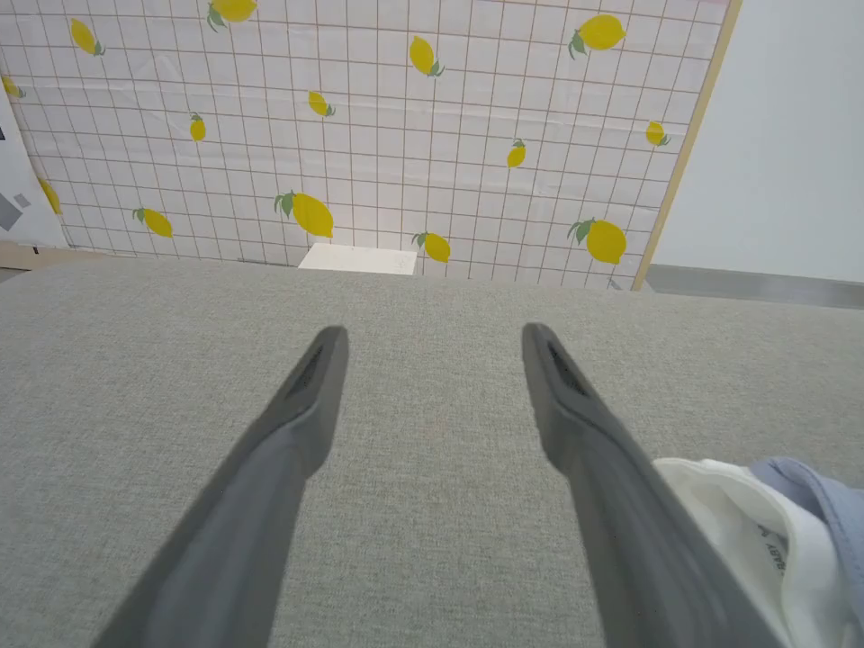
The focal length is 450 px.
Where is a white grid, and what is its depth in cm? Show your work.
Pixel: (383, 118)
Endpoints: (26, 144), (684, 144)
Size in the image = 684 - 26 = 658 px
Actual size ≈ 116.2 cm
Distance from the camera = focal length × actual size / size in the image = 450 × 116.2 / 658 = 79.5 cm
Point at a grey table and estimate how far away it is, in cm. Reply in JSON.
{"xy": [68, 404], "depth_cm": 24.2}
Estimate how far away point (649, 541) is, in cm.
5.9
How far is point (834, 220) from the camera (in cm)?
92.3
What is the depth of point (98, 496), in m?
0.20
